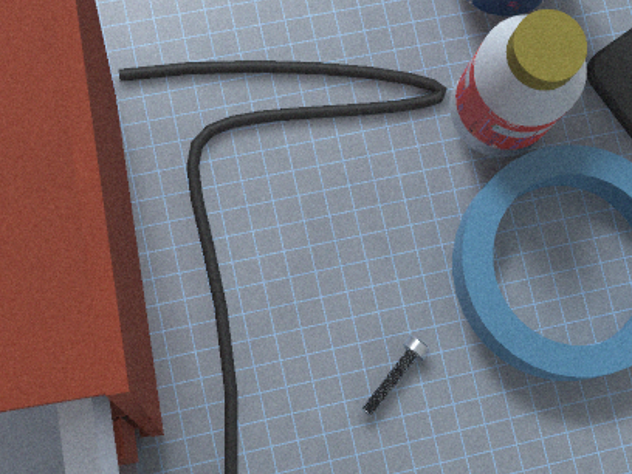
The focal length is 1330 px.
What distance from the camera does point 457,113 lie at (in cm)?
59.6

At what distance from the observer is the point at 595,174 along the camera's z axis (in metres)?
0.585

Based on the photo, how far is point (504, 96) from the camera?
0.540 meters

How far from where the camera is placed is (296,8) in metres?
0.613

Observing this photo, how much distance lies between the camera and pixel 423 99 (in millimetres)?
604

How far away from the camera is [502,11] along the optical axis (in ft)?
2.000

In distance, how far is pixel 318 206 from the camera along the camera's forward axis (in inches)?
23.50

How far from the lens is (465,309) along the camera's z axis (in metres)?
0.586

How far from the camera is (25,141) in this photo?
0.990ft
